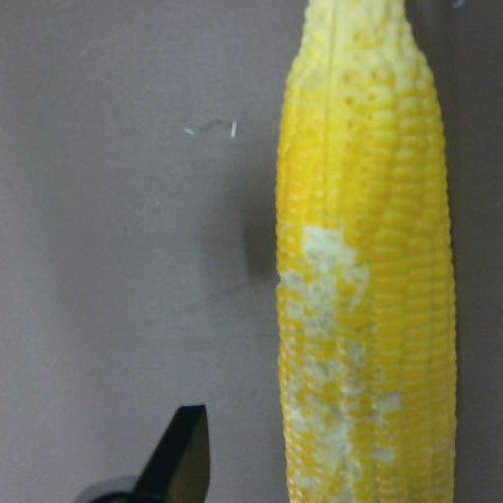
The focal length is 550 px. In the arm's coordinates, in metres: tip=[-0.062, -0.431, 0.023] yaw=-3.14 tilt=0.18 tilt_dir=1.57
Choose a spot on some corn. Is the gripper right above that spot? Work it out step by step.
Corn: pixel (367, 360)
Going straight down, the gripper lands at: (372, 417)
Offset right in the image: about -0.002 m
Offset up in the image: about 0.027 m
Image right, in the arm's axes = (cos(yaw), sin(yaw)) = (cos(-3.14), sin(-3.14)) = (-1.000, -0.002)
Image up, in the arm's axes = (-sin(yaw), cos(yaw)) = (0.002, -1.000)
Move = offset right * image right + offset up * image up = -0.002 * (-1.000, -0.002) + 0.027 * (0.002, -1.000) = (0.002, -0.027) m
Target = tip + move = (-0.062, -0.431) + (0.002, -0.027) = (-0.060, -0.458) m
Length of the move = sqrt(0.002^2 + (-0.027)^2) = 0.027 m
Lined up (within 0.02 m)? 0.027 >= 0.02, so no
